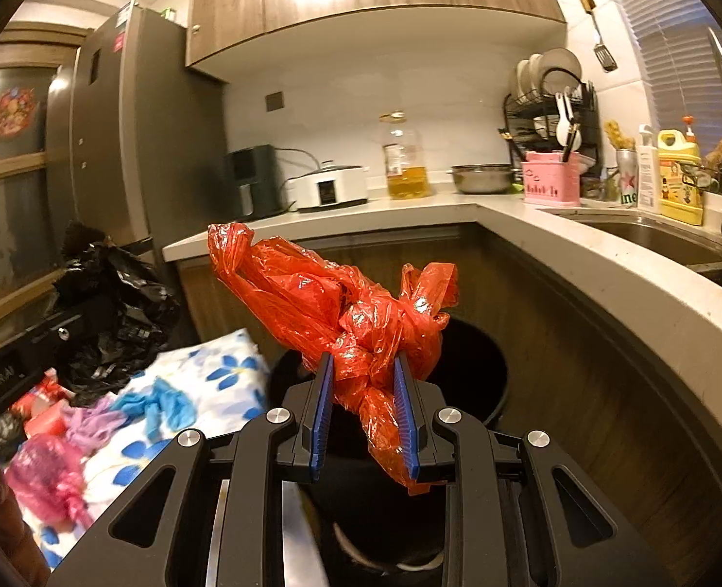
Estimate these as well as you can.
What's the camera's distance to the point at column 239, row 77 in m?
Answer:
Roughly 1.082 m
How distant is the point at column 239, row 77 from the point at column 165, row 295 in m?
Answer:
Roughly 1.515 m
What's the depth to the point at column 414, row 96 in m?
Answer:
Roughly 1.082 m
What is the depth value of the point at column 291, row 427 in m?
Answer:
Roughly 0.076 m
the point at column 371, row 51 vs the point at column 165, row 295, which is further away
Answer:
The point at column 371, row 51
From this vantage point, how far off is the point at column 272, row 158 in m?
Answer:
Roughly 1.104 m
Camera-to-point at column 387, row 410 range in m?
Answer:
Roughly 0.111 m
